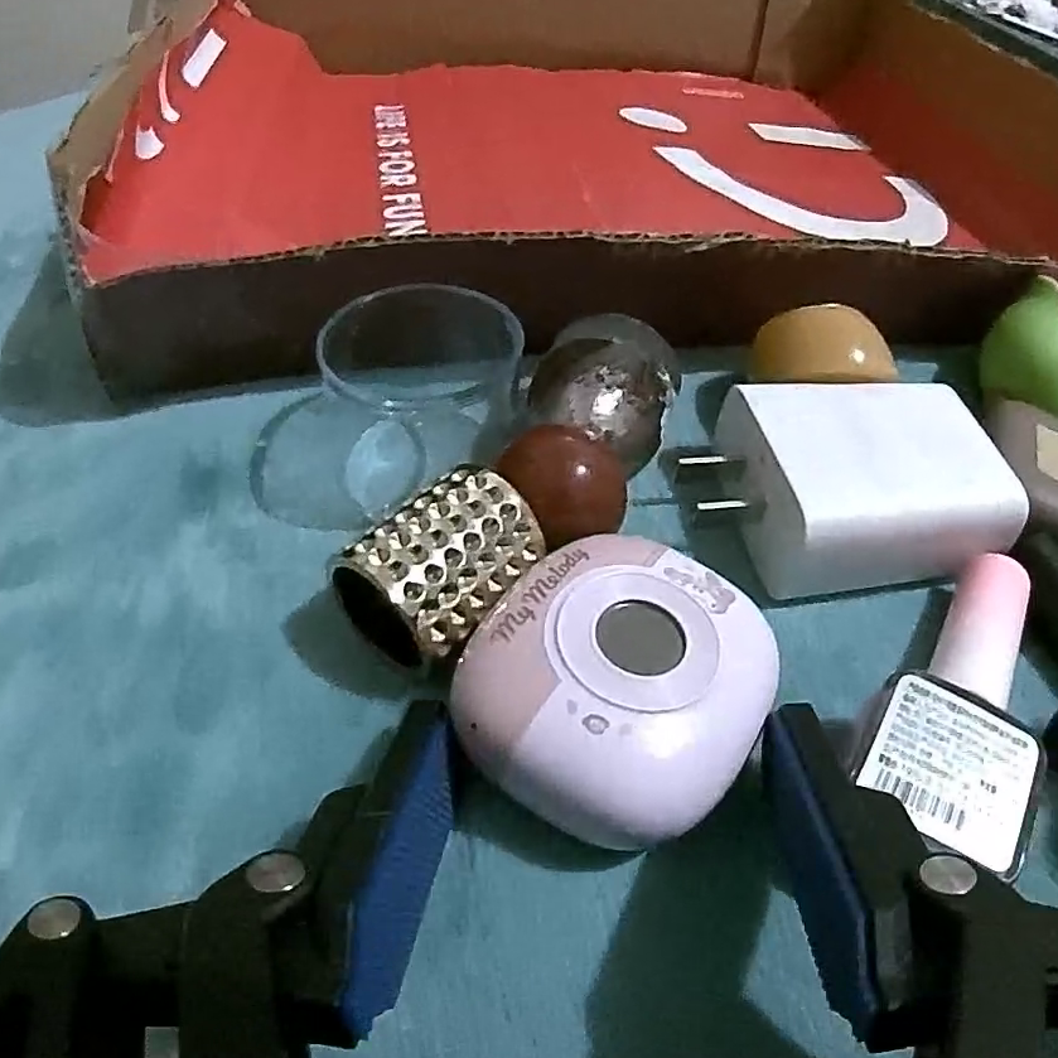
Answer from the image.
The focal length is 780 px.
Suppose a light puff of air blows the gold studded cylinder seen at (436, 565) slightly toward the camera's left. Do the gold studded cylinder seen at (436, 565) and the green toy seen at (1044, 349) end up closer together or further apart?
1. closer together
2. further apart
2
Suppose the robot is aiming for the gold studded cylinder seen at (436, 565) but is positioned above the white charger seen at (866, 476) by mistake. To fix this, should it move left or right?
1. right
2. left
2
